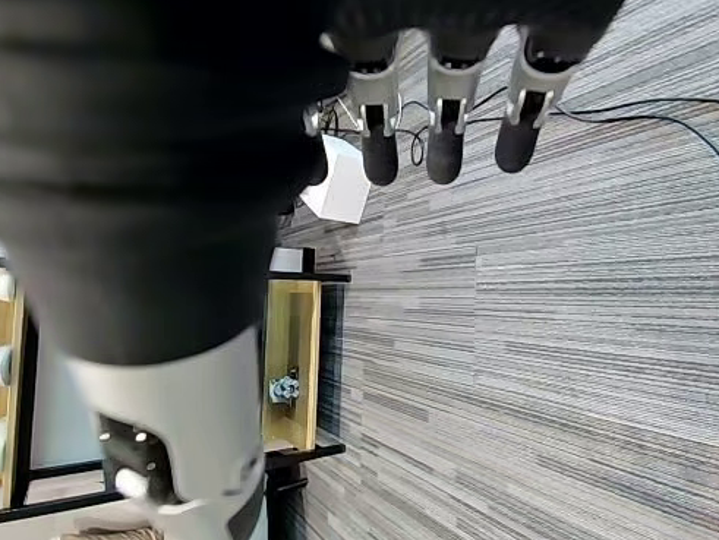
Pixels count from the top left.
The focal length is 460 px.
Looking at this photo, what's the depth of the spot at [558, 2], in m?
0.071 meters
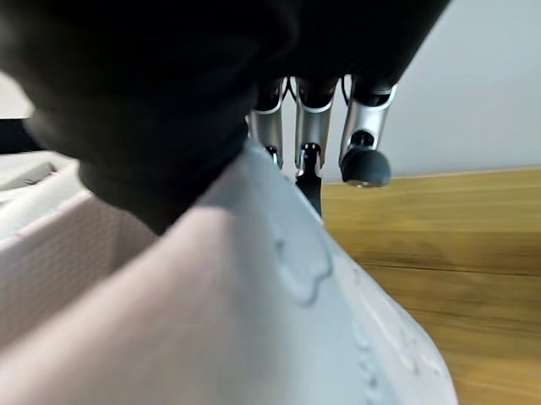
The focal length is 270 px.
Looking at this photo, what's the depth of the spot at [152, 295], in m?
0.054 meters
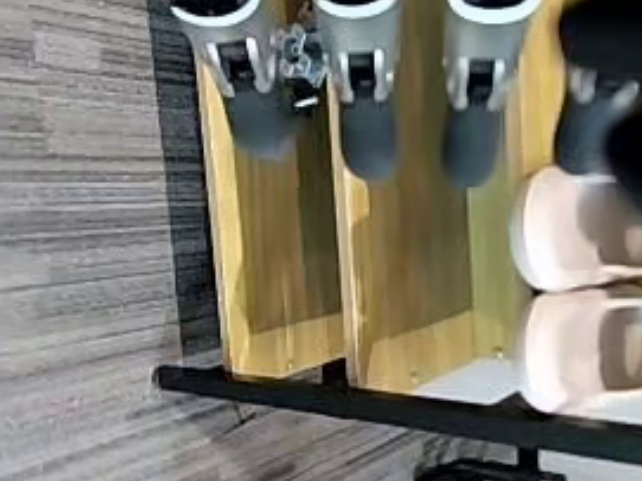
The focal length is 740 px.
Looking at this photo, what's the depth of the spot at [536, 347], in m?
0.495 meters
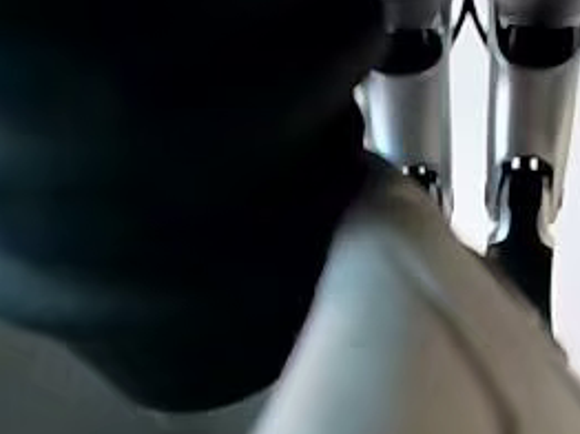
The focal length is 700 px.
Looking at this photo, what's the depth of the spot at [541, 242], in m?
0.129 meters
